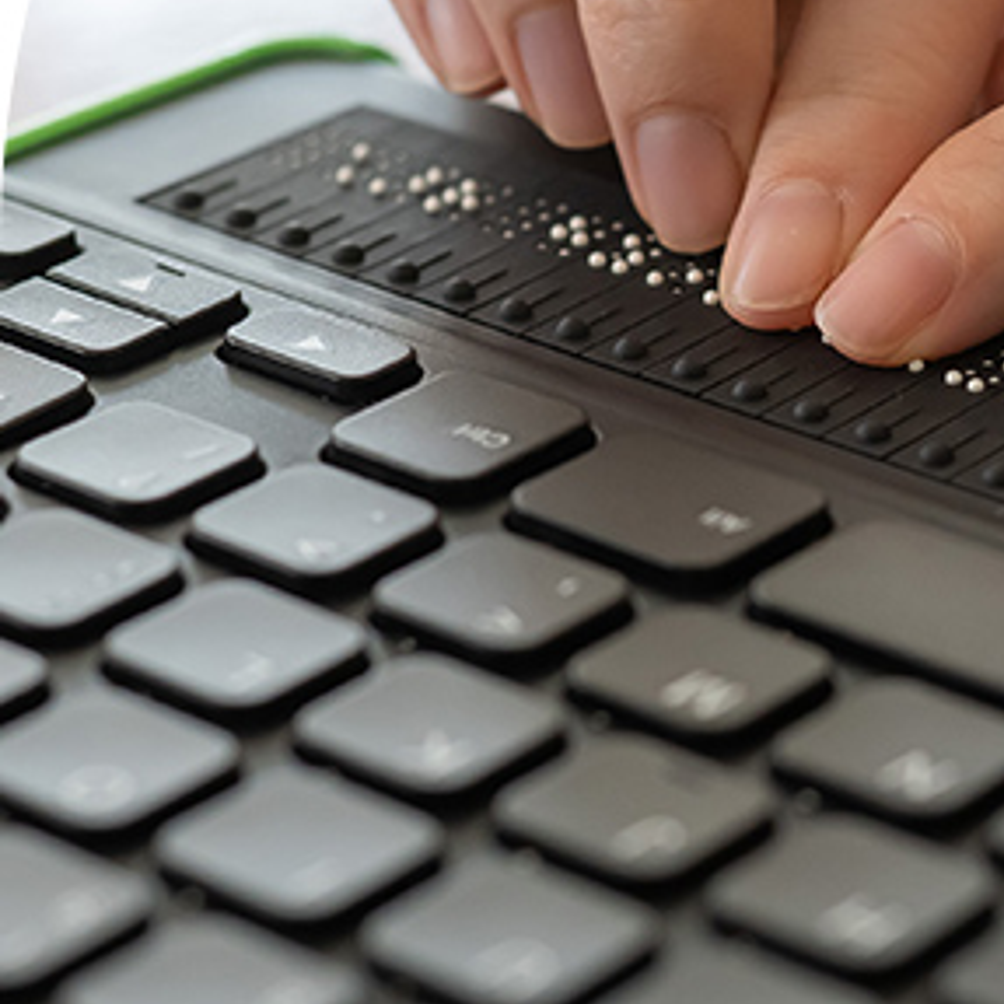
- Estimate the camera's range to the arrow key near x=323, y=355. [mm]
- The arrow key near x=323, y=355 appears at a camera distance of 306 millimeters.
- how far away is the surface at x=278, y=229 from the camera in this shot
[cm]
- From the lens, the surface at x=278, y=229 is about 33.7 centimeters away.
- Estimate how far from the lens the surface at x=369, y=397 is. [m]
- From the lens, the surface at x=369, y=397 is about 0.303 meters away.
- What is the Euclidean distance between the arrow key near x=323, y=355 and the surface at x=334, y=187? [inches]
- The 3D distance between the arrow key near x=323, y=355 and the surface at x=334, y=187 comes to 1.8 inches.
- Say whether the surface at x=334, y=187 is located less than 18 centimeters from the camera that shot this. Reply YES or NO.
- NO
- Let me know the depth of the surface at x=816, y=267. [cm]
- From the lens, the surface at x=816, y=267 is about 32.3 centimeters away.
